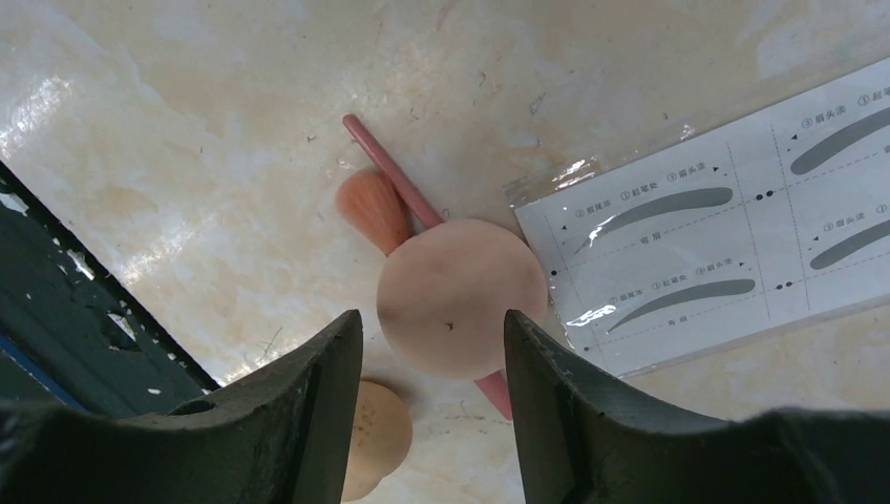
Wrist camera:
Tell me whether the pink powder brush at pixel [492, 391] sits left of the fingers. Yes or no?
No.

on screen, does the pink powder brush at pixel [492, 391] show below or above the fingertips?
Below.

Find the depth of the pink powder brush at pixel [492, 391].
7.4 inches.

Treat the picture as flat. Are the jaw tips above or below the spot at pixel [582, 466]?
Above.

